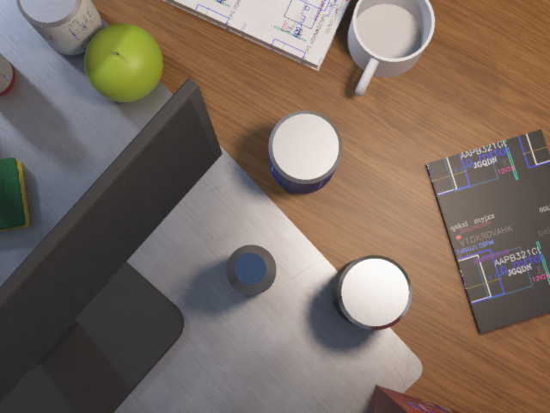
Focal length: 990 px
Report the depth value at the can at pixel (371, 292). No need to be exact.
Approximately 0.98 m.
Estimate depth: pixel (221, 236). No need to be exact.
Approximately 1.09 m.
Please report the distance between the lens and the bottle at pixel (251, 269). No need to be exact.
Approximately 0.94 m.
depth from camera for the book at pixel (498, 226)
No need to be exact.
Approximately 1.08 m.
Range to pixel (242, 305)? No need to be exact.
Approximately 1.08 m.
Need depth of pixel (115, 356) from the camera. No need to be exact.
Approximately 1.07 m.
